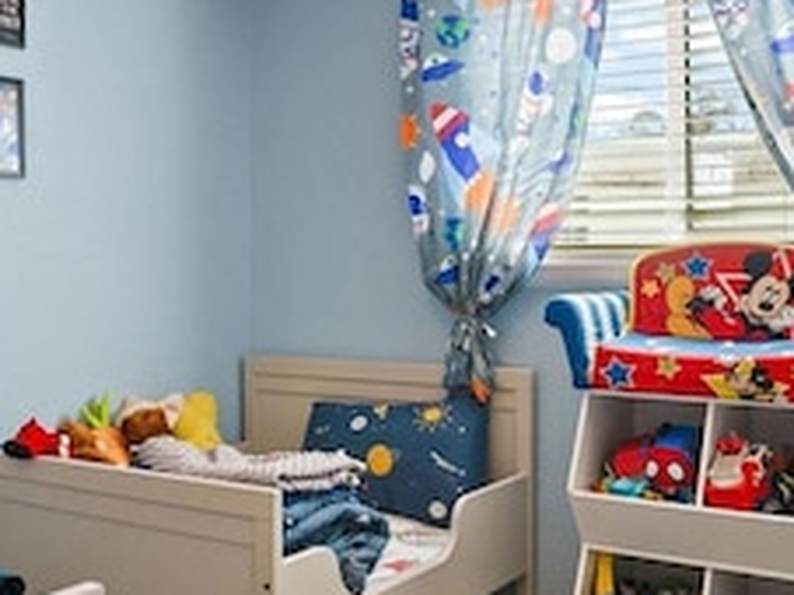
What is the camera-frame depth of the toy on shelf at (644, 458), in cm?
278.7
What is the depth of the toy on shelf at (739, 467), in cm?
263.9
